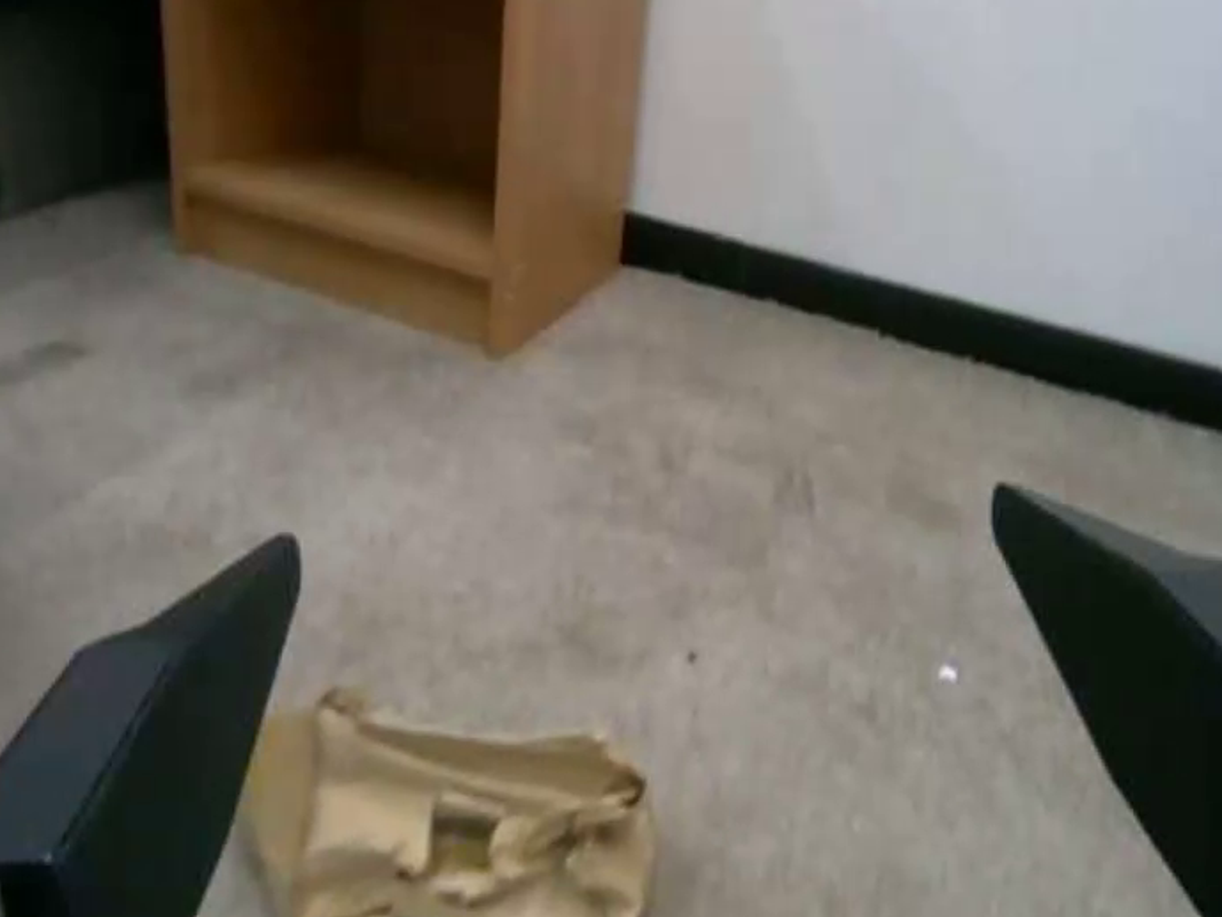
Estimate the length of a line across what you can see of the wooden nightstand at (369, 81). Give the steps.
Physical span: about 49.7 cm
Endpoints: (165, 81), (639, 81)
Span in pixels = 639 - 165 = 474 px
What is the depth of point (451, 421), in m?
0.71
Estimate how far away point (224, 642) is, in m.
0.10
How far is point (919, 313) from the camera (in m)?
0.96
